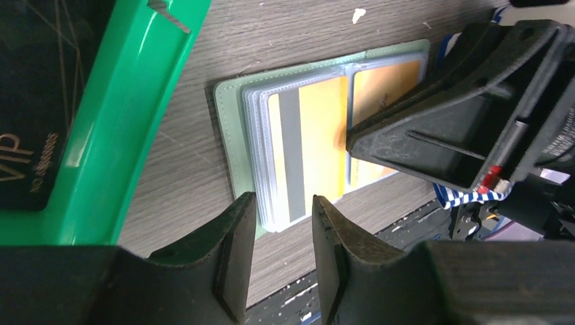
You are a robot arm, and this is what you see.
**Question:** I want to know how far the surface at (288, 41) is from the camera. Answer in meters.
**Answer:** 0.155 m

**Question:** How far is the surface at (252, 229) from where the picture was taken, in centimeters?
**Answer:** 13.5 cm

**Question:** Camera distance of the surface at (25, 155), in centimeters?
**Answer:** 10.5 cm

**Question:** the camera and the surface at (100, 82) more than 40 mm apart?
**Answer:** yep

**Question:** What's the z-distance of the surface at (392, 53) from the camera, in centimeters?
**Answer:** 19.2 cm

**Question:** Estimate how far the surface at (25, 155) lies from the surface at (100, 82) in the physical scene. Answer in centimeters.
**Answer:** 4.5 cm

